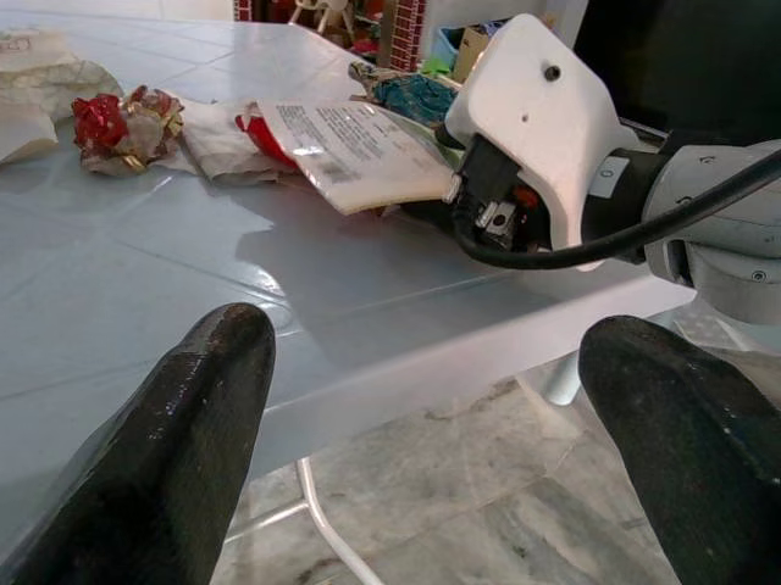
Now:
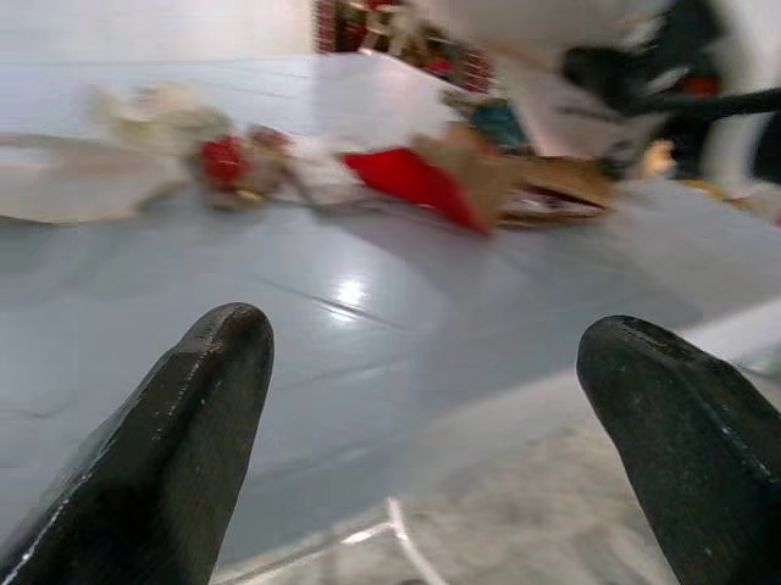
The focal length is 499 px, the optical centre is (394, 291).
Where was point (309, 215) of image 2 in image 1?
[199, 185]
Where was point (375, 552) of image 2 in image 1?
[292, 533]
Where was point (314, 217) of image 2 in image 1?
[204, 188]
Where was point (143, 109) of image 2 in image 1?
[8, 58]
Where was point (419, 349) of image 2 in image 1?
[301, 322]
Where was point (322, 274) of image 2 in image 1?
[207, 246]
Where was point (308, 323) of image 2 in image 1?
[185, 296]
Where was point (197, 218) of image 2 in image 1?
[71, 184]
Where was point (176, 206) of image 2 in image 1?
[47, 170]
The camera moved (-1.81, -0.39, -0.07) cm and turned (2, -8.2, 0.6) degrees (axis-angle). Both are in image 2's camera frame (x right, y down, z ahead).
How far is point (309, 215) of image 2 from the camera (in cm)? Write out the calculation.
In image 1: (199, 185)
Lens distortion: small
With the camera's turn undone = (199, 185) rotated by (-2, 8.2, -0.6) degrees = (278, 209)
Shift in x = 278 − 309 = -31 px
Pixels from centre = 278 − 394 = -116 px
Depth = (focal length × move right − pixels from centre × move ahead) / shift = (499 × (-1.81) − (-116) × (-0.07)) / (-31) = (-903.19 − 8.12) / (-31) = -911.31 / (-31) = 29.4 cm
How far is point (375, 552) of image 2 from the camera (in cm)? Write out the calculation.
In image 1: (292, 533)
Lens distortion: small
With the camera's turn undone = (292, 533) rotated by (-2, 8.2, -0.6) degrees = (366, 551)
Shift in x = 366 − 375 = -9 px, too small to triangulate
Estimated depth ≈ 87.7 cm
